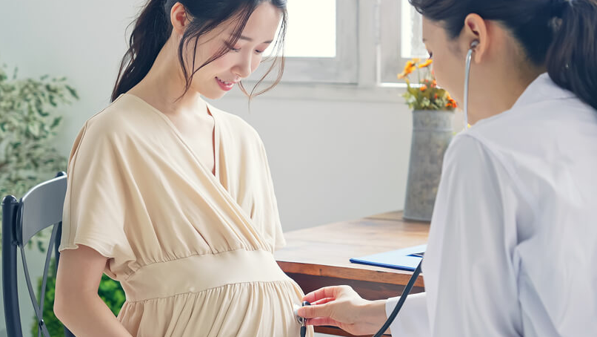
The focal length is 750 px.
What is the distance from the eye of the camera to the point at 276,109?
8.71 feet

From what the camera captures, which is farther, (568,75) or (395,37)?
(395,37)

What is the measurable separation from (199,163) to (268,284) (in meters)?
0.24

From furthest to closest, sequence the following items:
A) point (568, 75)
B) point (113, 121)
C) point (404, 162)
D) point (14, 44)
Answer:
point (14, 44) > point (404, 162) > point (113, 121) > point (568, 75)

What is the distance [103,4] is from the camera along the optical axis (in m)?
2.89

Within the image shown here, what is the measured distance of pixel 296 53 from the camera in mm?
2669

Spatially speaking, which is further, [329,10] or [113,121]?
[329,10]

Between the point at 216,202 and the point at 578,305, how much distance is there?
0.63 metres

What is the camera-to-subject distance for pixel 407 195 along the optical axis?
2.23 metres

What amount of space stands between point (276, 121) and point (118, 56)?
70cm

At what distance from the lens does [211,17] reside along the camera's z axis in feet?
4.04

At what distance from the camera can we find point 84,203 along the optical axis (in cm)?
112

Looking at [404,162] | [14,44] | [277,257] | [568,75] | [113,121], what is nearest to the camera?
[568,75]

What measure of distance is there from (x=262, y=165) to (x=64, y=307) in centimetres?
50

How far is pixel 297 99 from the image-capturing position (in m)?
2.62

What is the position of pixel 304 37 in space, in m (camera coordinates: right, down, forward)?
(0.02, -0.46, 2.66)

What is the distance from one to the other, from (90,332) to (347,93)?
5.10 ft

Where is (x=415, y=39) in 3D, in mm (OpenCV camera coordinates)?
(384, -423, 2480)

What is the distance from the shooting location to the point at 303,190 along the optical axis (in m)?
2.64

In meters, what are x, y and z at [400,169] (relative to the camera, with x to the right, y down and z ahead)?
(0.33, 0.00, 2.47)

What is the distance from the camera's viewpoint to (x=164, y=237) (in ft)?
3.90

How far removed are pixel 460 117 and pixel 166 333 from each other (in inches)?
56.5

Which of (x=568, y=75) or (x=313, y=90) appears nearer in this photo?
(x=568, y=75)
